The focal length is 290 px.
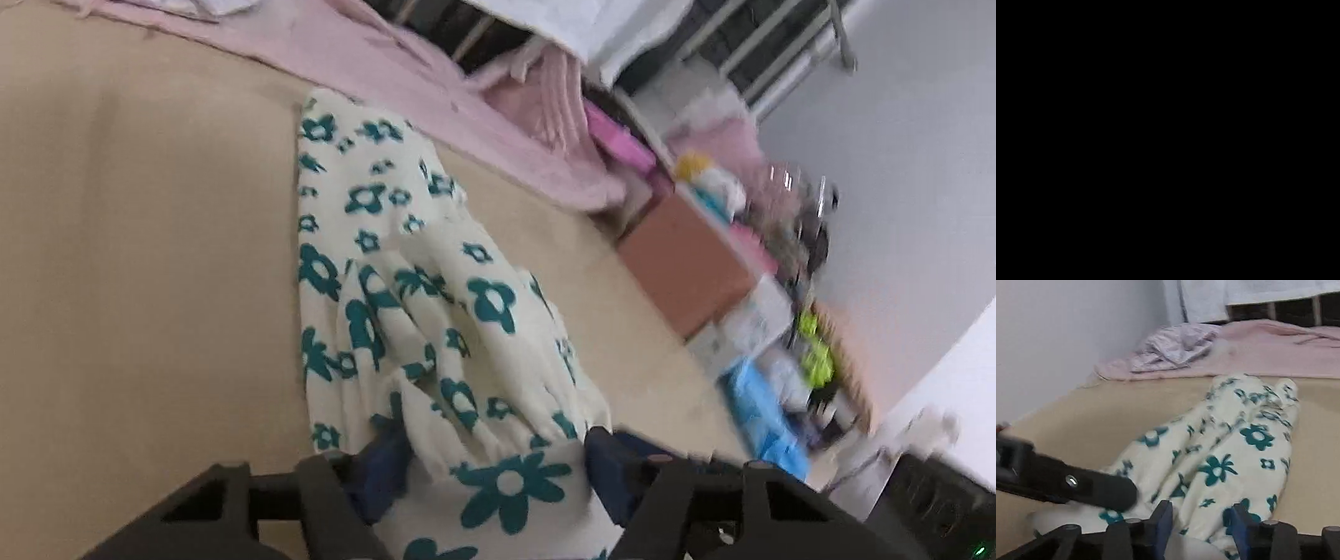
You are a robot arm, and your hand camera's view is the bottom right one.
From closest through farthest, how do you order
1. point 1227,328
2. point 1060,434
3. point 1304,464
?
point 1304,464, point 1060,434, point 1227,328

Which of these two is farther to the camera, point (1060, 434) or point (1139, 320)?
point (1139, 320)

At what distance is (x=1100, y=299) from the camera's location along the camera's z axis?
0.75m

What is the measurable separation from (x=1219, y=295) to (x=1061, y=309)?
41.2 centimetres

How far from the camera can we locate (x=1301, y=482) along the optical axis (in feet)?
0.77

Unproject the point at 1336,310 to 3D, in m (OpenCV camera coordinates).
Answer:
(0.451, -0.315, 0.668)

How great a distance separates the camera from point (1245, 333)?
0.73 metres

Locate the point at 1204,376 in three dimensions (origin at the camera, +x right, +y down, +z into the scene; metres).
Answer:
(0.072, -0.086, 0.569)

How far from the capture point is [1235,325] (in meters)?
0.74

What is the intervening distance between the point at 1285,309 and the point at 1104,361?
0.53 metres

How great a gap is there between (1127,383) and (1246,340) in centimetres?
30.8

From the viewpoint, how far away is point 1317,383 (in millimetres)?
439

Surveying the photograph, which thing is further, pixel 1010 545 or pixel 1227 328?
pixel 1227 328

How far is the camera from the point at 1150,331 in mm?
934

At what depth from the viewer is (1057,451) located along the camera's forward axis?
1.267ft

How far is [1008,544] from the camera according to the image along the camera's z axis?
22.0cm

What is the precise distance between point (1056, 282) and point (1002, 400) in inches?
12.14

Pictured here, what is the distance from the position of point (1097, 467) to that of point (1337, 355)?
53.0 centimetres

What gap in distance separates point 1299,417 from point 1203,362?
0.29 meters

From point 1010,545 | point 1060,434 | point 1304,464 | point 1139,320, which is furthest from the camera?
point 1139,320

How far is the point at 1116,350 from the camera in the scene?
0.82m

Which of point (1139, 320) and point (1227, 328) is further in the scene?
point (1139, 320)

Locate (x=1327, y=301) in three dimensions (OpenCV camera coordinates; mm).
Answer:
(425, -337, 670)
